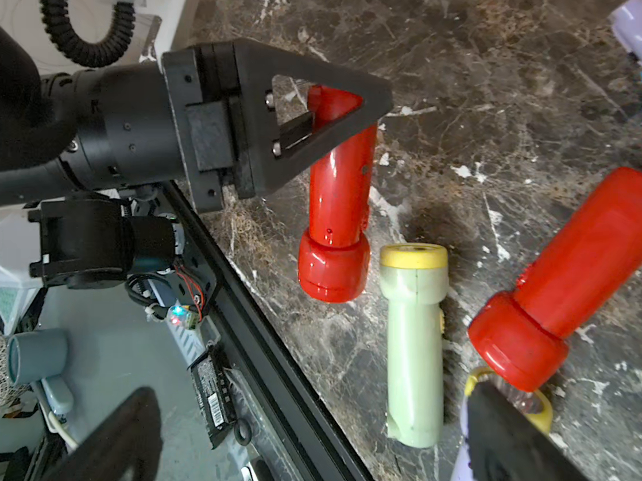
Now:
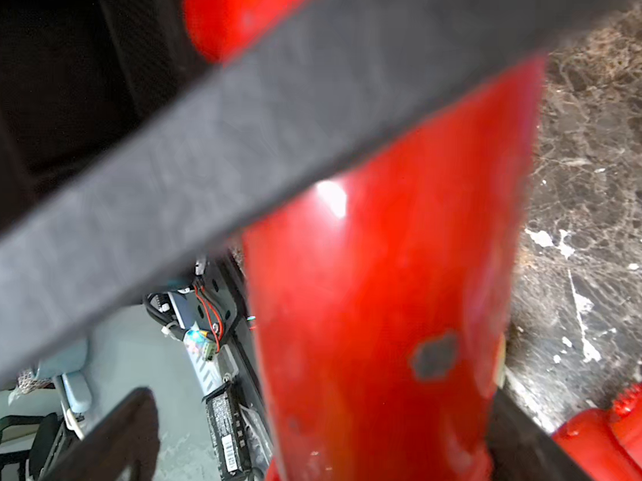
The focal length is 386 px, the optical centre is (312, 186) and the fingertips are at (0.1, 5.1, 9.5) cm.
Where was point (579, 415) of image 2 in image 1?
[493, 296]
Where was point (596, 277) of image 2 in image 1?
[503, 194]
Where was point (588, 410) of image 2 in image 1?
[500, 292]
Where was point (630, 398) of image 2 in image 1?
[525, 272]
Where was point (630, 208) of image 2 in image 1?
[523, 137]
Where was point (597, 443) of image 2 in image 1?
[505, 310]
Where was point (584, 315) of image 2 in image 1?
[496, 225]
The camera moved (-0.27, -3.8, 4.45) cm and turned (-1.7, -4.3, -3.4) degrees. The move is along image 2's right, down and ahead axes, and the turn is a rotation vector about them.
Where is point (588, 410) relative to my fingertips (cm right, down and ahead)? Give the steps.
Same point in image 1: (500, 292)
Lens distortion: small
Corrected for the turn = (500, 292) rotated by (1.7, 4.3, 3.4) degrees = (529, 296)
Shift in y = 296 - 410 = -114 px
Pixels from centre = 296 - 186 = 110 px
Depth = (focal length · move down - pixels from centre · move ahead) / shift = (386 · (-3.8) - 110 · 4.45) / (-114) = (-1466.8 - 489.5) / (-114) = -1956.3 / (-114) = 17.2 cm
Right of the camera ≈ 12.3 cm
Down from the camera ≈ 9.3 cm
From the fingertips = (right, down, depth) - fingertips = (12.3, 9.3, 17.2) - (0.1, 5.1, 9.5) = (12.2, 4.2, 7.7) cm
Between the fingers? no
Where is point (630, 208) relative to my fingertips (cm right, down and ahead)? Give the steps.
Same point in image 1: (523, 137)
Lens distortion: small, but non-square pixels can throw off triangulation
Estimated depth ≈ 19.2 cm
Right of the camera = (x - centre x) · depth / focal length = (630 - 312) · 19.2 / 386 = 15.8 cm
Down from the camera = (y - centre y) · depth / focal length = (208 - 186) · 19.2 / 386 = 1.1 cm
From the fingertips = (right, down, depth) - fingertips = (15.8, 1.1, 19.2) - (0.1, 5.1, 9.5) = (15.7, -4.0, 9.7) cm
Between the fingers? no
